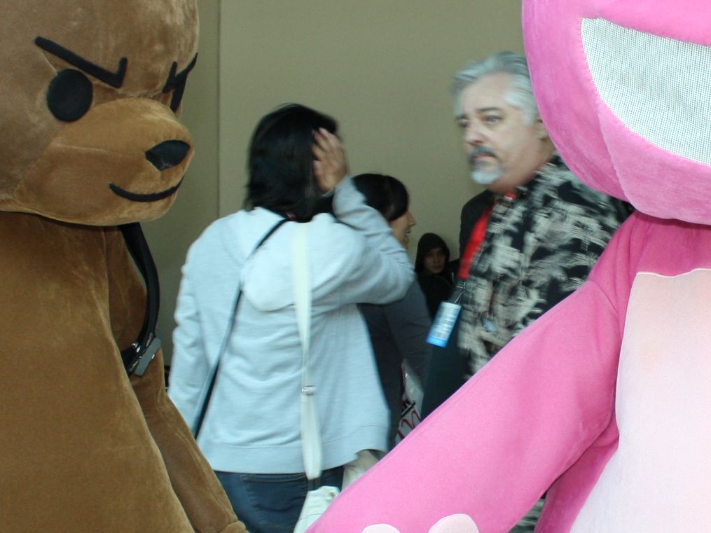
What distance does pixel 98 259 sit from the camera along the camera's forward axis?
2117 mm

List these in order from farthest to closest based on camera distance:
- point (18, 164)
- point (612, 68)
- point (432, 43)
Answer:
1. point (432, 43)
2. point (18, 164)
3. point (612, 68)

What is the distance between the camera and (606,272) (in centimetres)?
178

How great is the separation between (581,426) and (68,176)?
2.37ft

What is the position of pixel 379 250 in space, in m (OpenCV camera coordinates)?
(0.06, -0.04, 3.56)

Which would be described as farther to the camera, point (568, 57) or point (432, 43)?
point (432, 43)

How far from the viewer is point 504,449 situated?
1695 mm

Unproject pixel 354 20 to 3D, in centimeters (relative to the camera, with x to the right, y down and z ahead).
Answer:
(1, -168, 1007)

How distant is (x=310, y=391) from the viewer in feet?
11.5

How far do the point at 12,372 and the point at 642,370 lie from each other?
0.82m

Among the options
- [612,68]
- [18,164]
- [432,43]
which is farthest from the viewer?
[432,43]

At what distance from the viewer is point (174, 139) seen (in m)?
1.97

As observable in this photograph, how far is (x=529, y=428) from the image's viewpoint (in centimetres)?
171

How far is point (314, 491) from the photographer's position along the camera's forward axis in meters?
3.23

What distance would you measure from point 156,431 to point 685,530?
971 millimetres

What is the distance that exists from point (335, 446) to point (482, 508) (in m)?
1.93

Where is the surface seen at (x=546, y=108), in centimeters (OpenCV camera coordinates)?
(22, -19, 169)

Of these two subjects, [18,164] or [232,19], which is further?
[232,19]

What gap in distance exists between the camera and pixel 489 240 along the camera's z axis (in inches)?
111

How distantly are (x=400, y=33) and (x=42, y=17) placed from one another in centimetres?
816

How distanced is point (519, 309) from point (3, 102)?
1.18m

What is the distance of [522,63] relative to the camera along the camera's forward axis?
3.03m

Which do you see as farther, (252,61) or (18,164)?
(252,61)
